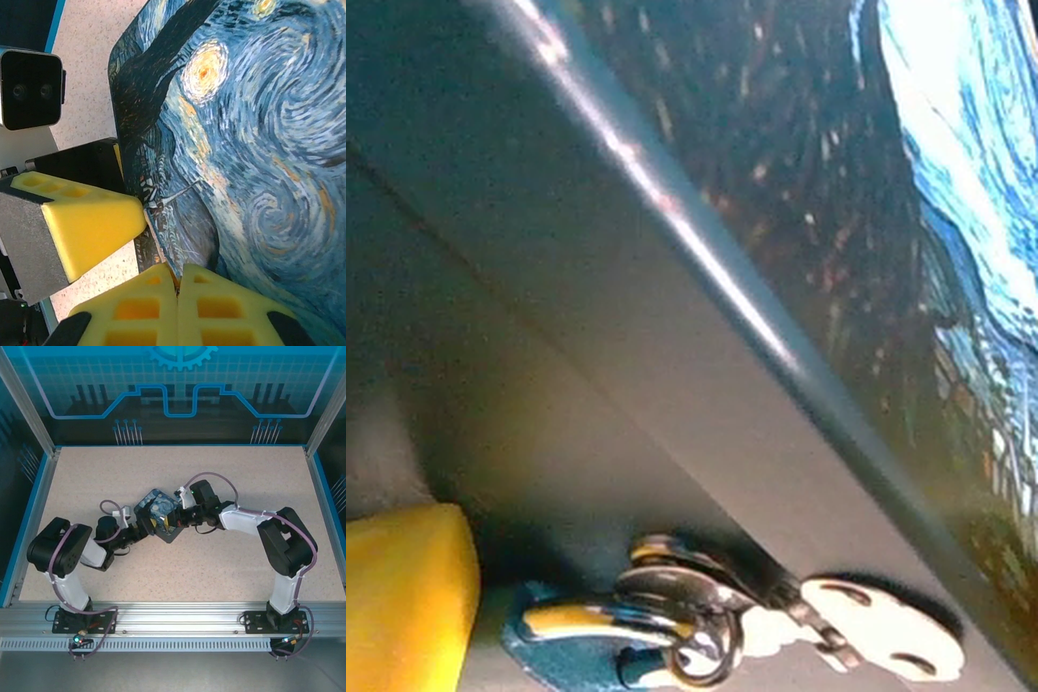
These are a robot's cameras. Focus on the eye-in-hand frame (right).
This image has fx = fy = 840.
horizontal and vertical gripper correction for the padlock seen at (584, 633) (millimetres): 19 left / 9 down
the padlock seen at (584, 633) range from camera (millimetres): 94
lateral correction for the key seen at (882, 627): right
